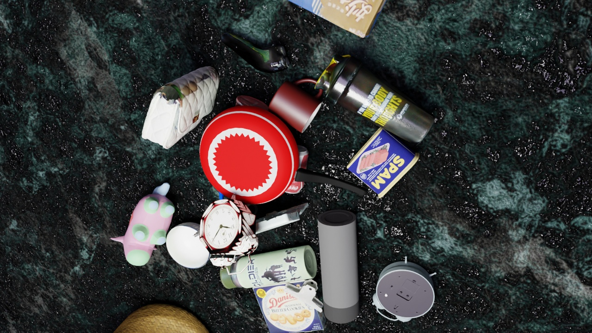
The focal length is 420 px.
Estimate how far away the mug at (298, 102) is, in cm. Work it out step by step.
Edge pixels: (314, 79), (284, 120)
Physical span parallel to the image plane ≈ 10.2 cm
Span in the image = √((314 - 284)² + (120 - 79)²) = 51 px
Depth = focal length · physical span / span in the image = 420 · 10.2 / 51 = 84.0 cm
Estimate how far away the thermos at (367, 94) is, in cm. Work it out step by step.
Edge pixels: (325, 68), (422, 139)
Physical span parallel to the image plane ≈ 22.7 cm
Span in the image = √((422 - 325)² + (139 - 68)²) = 120 px
Depth = focal length · physical span / span in the image = 420 · 22.7 / 120 = 79.5 cm
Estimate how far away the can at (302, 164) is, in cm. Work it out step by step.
Edge pixels: (305, 147), (292, 194)
Physical span parallel to the image plane ≈ 10.4 cm
Span in the image = √((305 - 292)² + (194 - 147)²) = 49 px
Depth = focal length · physical span / span in the image = 420 · 10.4 / 49 = 89.1 cm
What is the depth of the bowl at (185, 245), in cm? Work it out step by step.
Edge pixels: (180, 223), (196, 268)
Physical span parallel to the image plane ≈ 11.8 cm
Span in the image = √((196 - 180)² + (268 - 223)²) = 48 px
Depth = focal length · physical span / span in the image = 420 · 11.8 / 48 = 103.2 cm
